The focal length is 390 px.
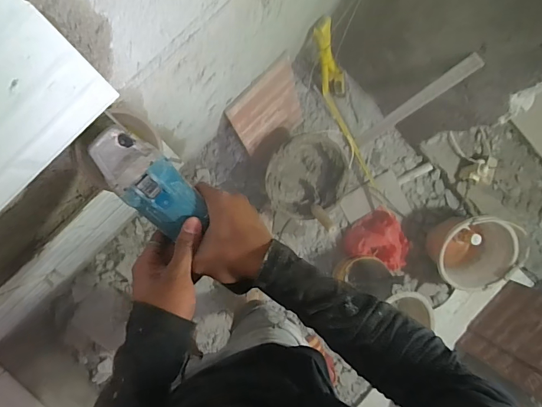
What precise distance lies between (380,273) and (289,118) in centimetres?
61.2

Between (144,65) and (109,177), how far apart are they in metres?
0.142

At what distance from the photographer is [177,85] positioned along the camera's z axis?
0.604 metres

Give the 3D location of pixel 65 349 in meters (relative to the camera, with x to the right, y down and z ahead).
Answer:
(-0.726, 0.515, 1.324)

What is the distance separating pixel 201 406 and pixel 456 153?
4.209 ft

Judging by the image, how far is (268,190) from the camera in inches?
48.11

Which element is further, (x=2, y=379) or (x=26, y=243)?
(x=2, y=379)

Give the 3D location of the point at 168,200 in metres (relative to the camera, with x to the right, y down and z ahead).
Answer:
(-0.110, -0.003, 0.415)

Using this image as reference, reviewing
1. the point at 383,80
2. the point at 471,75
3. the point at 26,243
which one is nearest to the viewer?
the point at 26,243

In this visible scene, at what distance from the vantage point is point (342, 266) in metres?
1.390

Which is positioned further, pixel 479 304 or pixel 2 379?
pixel 479 304

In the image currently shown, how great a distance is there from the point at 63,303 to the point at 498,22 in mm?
1532

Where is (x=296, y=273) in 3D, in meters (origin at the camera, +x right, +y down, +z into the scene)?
(0.026, 0.072, 0.396)

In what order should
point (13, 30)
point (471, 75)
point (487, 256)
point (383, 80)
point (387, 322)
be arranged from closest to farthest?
point (13, 30)
point (387, 322)
point (471, 75)
point (383, 80)
point (487, 256)

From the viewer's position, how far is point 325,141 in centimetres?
125.6

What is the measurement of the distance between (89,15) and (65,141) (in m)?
0.135

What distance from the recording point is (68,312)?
1393mm

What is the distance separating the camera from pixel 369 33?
1110 millimetres

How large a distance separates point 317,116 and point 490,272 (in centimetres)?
82.1

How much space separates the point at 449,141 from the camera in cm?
141.1

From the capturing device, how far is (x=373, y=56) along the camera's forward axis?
3.866ft

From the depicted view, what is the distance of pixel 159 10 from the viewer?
1.279ft

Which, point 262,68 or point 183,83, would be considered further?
point 262,68
